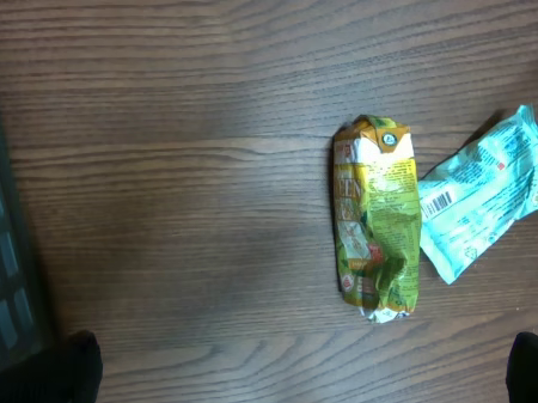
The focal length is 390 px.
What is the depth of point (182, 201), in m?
0.29
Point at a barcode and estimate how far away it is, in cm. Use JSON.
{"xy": [441, 202], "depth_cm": 29.4}
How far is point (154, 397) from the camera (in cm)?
30.8
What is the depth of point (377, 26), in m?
0.29
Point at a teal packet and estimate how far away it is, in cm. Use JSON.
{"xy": [500, 181], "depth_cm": 29.5}
